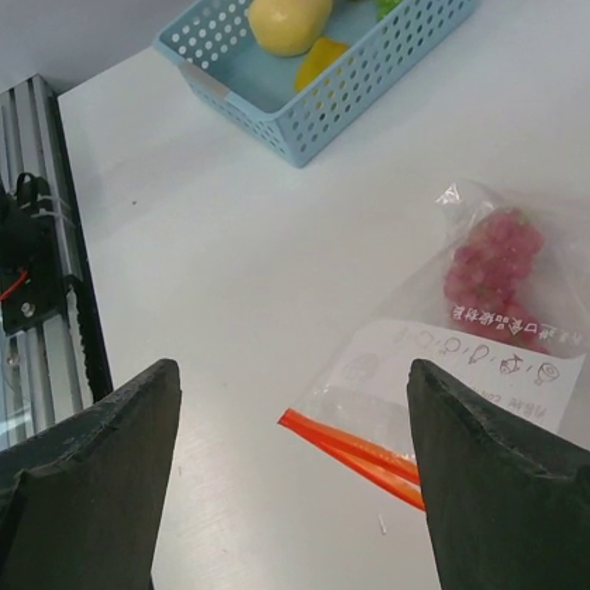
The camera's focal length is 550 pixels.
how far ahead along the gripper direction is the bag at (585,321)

Approximately 16.6cm.

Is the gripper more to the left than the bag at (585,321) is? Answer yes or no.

Yes

